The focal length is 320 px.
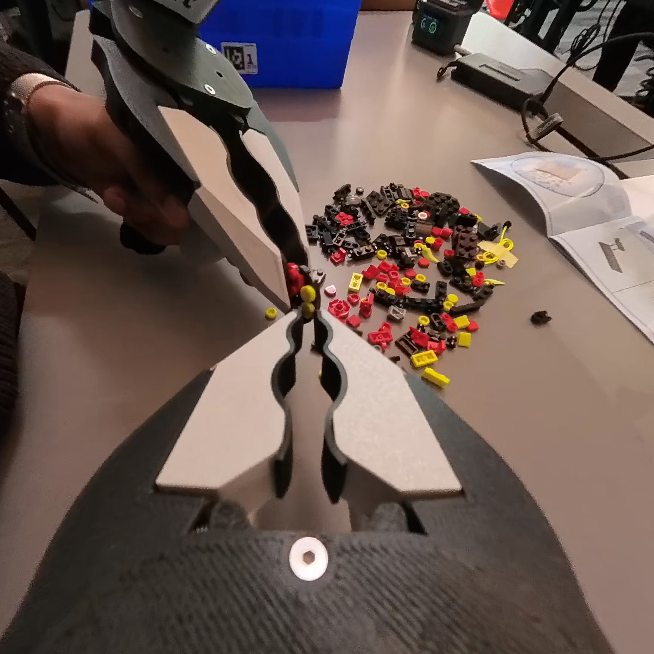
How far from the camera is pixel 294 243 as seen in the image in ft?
0.520

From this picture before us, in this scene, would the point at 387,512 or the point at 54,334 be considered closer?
the point at 387,512

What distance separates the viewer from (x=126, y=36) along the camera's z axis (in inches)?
5.34

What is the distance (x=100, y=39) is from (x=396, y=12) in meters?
0.741

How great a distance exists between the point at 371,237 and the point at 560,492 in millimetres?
222

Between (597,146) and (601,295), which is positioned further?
(597,146)

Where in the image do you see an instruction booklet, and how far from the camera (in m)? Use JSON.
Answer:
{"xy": [607, 240], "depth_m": 0.309}

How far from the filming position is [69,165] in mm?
197

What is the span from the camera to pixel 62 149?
19.0 centimetres

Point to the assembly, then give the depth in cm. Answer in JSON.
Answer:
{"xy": [305, 295], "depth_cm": 15.1}

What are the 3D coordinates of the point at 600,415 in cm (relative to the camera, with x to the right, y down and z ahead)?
(17.7, 5.9, 21.5)

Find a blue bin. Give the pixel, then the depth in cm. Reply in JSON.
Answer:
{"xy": [292, 23], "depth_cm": 36.9}

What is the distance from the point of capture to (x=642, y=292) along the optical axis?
0.922ft

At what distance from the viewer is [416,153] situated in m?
0.372

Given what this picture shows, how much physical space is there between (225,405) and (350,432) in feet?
0.108

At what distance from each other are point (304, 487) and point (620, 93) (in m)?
2.805

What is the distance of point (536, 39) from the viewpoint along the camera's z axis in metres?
2.094

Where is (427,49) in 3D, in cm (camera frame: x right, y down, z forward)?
(16.2, -45.2, 55.1)

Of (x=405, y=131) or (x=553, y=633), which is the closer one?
(x=553, y=633)

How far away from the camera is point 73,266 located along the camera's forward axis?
0.753 ft
